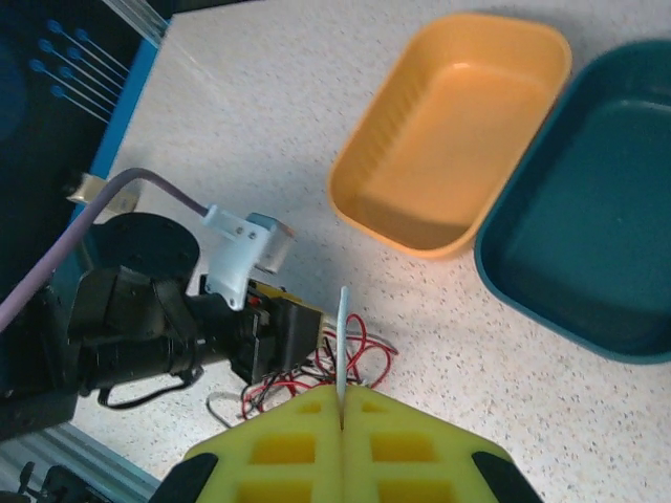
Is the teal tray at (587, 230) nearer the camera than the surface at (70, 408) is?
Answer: no
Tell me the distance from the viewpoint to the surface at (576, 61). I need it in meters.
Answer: about 0.413m
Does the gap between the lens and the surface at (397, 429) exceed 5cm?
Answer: yes
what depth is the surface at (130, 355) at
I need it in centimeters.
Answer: about 26.9cm
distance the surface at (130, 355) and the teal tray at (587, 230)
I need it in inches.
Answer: about 15.0in
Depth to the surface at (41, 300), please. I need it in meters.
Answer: about 0.258m
